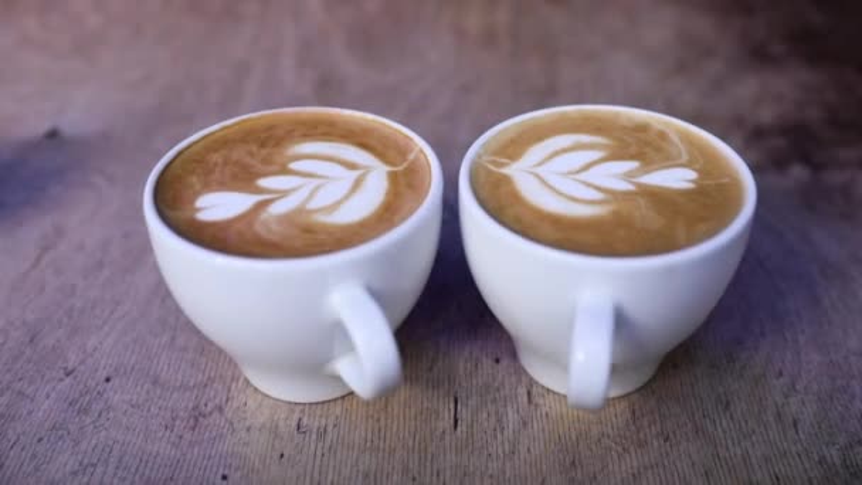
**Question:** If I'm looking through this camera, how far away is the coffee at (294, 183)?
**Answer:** 39.5 cm

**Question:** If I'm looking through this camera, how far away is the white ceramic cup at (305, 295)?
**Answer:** 35.2 cm

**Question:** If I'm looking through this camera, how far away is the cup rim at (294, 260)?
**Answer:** 35.0 cm

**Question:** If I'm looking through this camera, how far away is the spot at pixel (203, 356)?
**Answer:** 42.0 cm

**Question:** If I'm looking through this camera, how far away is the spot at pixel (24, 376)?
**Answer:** 40.9 cm

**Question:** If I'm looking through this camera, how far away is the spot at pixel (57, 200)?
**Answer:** 51.2 cm

